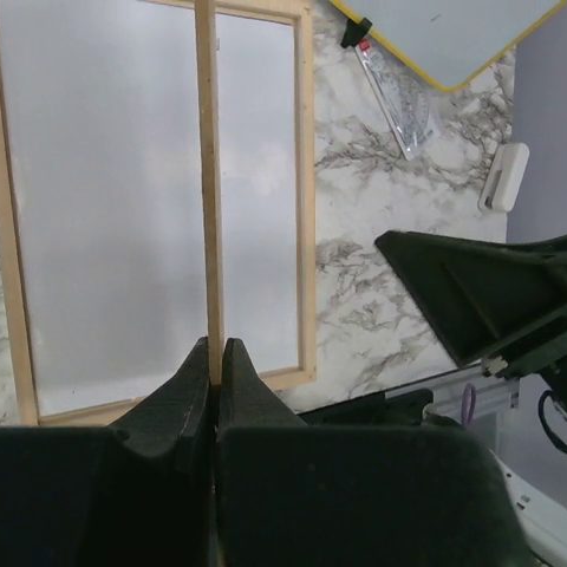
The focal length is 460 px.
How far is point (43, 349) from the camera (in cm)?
45.1
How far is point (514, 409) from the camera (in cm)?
79.9
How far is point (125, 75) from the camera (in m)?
0.449
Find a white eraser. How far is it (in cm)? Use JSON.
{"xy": [507, 177], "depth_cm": 67.1}
